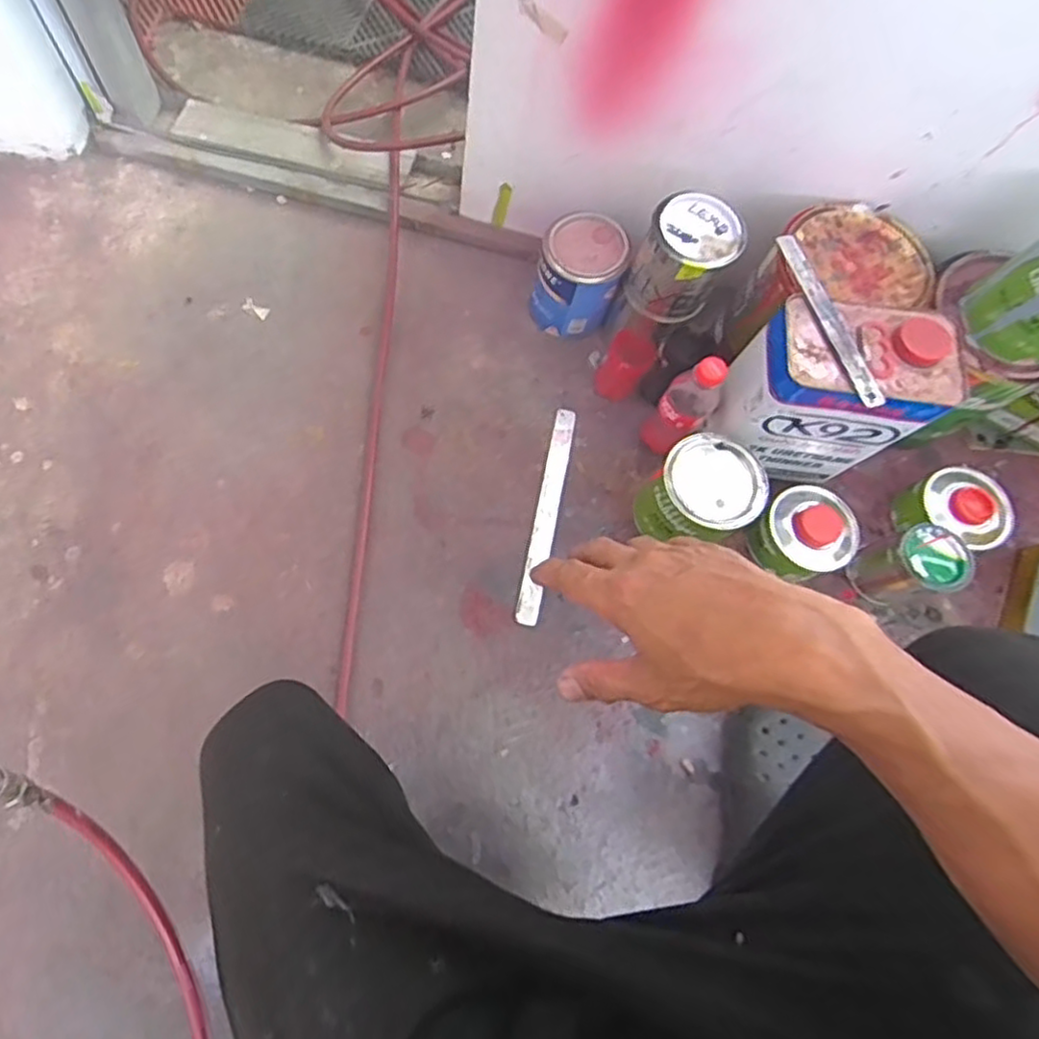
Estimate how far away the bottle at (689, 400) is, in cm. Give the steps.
Endpoints: (719, 357), (652, 453)
Physical size ≈ 13.5 cm
Size in the image = sqrt((719 - 652)^2 + (453 - 357)^2) = 117 px
Focal length ≈ 680 px
Distance = focal length * physical size / size in the image = 680 * 13.5 / 117 = 78.5 cm
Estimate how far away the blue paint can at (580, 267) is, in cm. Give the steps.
Endpoints: (593, 213), (565, 338)
Physical size ≈ 16.7 cm
Size in the image = sqrt((593 - 565)^2 + (338 - 213)^2) = 128 px
Distance = focal length * physical size / size in the image = 680 * 16.7 / 128 = 88.7 cm
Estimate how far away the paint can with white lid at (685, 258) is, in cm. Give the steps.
Endpoints: (714, 195), (656, 323)
Physical size ≈ 16.0 cm
Size in the image = sqrt((714 - 656)^2 + (323 - 195)^2) = 141 px
Distance = focal length * physical size / size in the image = 680 * 16.0 / 141 = 77.2 cm
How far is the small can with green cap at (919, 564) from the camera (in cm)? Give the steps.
Endpoints: (846, 576), (974, 555)
Physical size ≈ 14.5 cm
Size in the image = sqrt((974 - 846)^2 + (576 - 555)^2) = 130 px
Distance = focal length * physical size / size in the image = 680 * 14.5 / 130 = 75.8 cm
